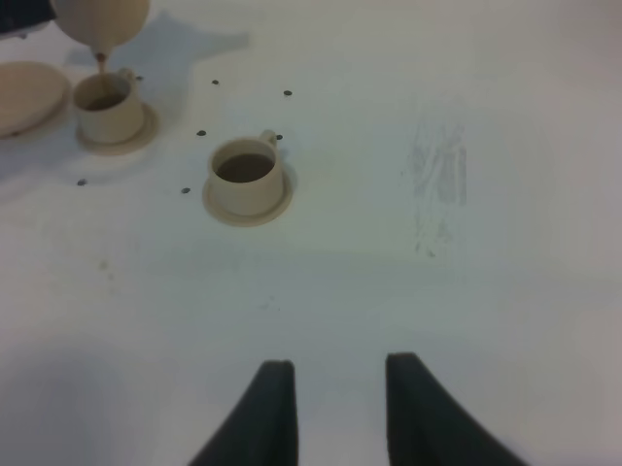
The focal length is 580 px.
(1) Is the teapot at (100, 22) located on the left relative to the gripper in this image? Format: JSON
Solution: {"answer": true}
(2) How far from the camera would you say the teapot at (100, 22) is, in millimetres? Format: JSON
Solution: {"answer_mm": 471}
